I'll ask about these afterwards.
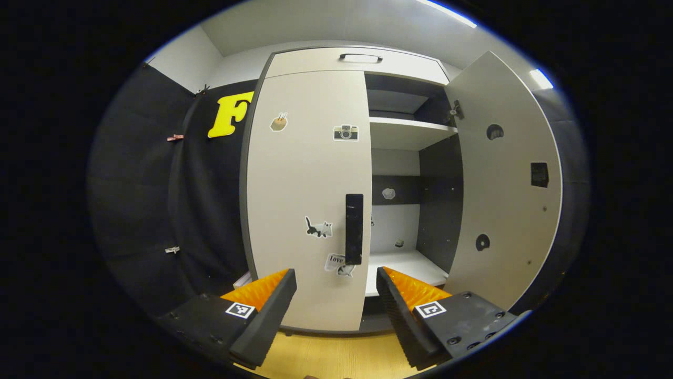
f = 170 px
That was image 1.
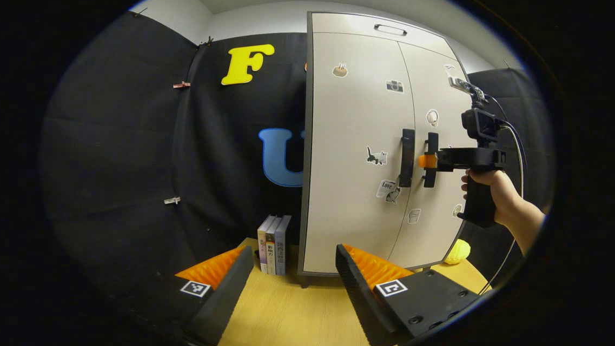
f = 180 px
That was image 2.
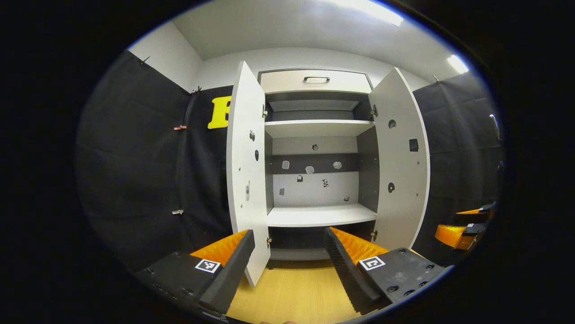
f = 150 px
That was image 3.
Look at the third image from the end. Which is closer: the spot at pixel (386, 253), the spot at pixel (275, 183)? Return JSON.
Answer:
{"estimate": "spot at pixel (275, 183)"}
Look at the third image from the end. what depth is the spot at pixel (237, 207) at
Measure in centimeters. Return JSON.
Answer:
{"estimate_cm": 72.4}
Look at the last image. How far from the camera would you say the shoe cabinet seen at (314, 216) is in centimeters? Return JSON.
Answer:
{"estimate_cm": 59.4}
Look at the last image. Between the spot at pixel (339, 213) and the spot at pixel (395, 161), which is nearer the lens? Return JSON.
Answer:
{"estimate": "spot at pixel (395, 161)"}
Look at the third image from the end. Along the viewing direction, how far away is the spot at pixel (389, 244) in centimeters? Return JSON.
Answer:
{"estimate_cm": 60.8}
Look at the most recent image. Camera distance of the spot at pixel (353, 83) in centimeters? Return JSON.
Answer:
{"estimate_cm": 50.7}
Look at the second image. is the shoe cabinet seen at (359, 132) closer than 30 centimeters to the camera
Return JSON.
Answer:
{"estimate": false}
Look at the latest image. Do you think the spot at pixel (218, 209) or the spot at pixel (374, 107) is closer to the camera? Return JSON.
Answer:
{"estimate": "spot at pixel (374, 107)"}
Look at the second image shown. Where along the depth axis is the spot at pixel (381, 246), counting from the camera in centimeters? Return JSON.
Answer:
{"estimate_cm": 42.4}
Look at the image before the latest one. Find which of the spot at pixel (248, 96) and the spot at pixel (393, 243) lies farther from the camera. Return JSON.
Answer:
{"estimate": "spot at pixel (248, 96)"}
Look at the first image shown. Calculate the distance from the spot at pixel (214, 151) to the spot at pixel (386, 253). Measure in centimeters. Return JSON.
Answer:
{"estimate_cm": 98.5}
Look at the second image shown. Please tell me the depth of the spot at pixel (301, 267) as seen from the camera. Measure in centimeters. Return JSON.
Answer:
{"estimate_cm": 46.3}
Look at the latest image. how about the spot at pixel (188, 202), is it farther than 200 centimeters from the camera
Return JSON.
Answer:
{"estimate": false}
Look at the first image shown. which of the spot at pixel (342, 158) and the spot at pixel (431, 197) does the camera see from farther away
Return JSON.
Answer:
{"estimate": "spot at pixel (431, 197)"}
